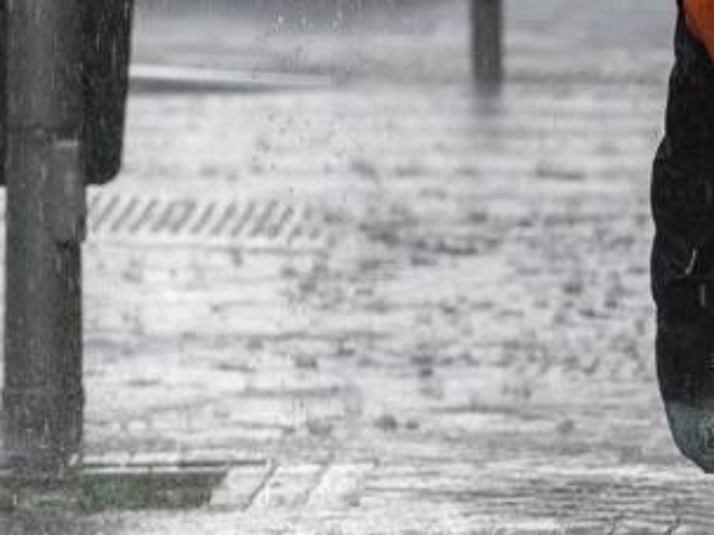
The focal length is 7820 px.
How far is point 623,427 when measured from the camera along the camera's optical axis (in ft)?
59.7

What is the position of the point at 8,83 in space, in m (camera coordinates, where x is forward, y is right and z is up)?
(17.22, -0.77, 0.40)

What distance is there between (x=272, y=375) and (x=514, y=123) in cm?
1091

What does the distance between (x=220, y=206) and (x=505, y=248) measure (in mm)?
2120

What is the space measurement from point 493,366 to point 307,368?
48 centimetres

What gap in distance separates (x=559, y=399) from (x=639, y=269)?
438 centimetres

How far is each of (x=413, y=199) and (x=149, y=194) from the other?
3.06ft

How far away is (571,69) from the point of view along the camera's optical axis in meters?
34.6

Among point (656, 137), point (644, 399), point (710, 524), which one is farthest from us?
point (656, 137)

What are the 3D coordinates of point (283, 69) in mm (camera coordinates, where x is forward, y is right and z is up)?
(34011, -318, 861)

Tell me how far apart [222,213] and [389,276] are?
2.65 m

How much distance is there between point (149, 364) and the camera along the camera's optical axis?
20188 mm

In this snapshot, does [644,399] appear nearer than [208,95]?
Yes

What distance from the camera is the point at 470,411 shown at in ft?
61.4

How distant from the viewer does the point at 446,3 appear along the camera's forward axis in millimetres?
40432

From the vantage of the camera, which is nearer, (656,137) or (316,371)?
(316,371)

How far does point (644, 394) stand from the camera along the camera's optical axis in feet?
62.9

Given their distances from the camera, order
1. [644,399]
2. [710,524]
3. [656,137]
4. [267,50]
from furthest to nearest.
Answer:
[267,50]
[656,137]
[644,399]
[710,524]

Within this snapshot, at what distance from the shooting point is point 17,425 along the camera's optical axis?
17.4m

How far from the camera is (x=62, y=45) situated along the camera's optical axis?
17078mm

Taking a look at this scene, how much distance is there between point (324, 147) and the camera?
1141 inches

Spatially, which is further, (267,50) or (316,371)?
(267,50)

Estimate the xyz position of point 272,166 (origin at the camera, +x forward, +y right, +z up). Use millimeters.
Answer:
(27933, -303, 362)
